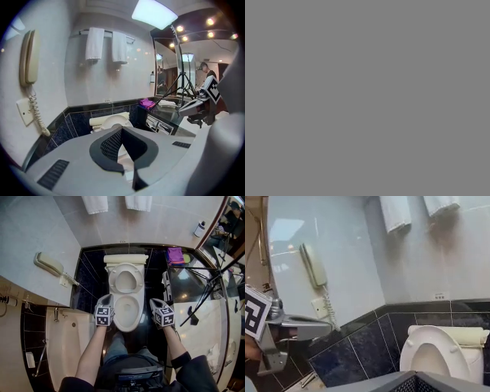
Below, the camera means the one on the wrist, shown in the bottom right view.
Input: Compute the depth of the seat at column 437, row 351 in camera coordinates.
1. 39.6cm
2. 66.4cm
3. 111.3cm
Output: 1
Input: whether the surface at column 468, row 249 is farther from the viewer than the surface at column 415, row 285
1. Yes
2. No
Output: 2
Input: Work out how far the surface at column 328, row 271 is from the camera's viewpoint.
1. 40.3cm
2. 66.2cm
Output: 2
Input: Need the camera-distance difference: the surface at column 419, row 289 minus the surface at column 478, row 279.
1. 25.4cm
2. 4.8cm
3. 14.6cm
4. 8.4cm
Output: 1
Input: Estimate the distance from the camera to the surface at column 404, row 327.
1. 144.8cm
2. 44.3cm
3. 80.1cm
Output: 3
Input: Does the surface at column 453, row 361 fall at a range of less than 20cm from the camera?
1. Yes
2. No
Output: 2
